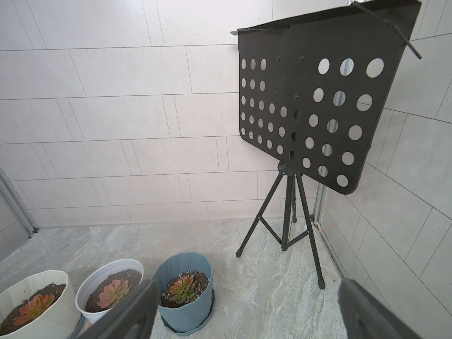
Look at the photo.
What depth would a depth sensor at the camera report for the black music stand at (x=320, y=61)?
Answer: 33.7 cm
Sideways move to line up with the blue pot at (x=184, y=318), please.
Answer: left: 13.7 cm
Say whether the arm needs to shift left or right to align with the black music stand at (x=320, y=61).
Answer: right
What's the approach distance from the fingertips to the blue pot?
Answer: 17.7 cm
Is it an upward or downward move in the gripper's image to point at the blue pot?
Answer: down
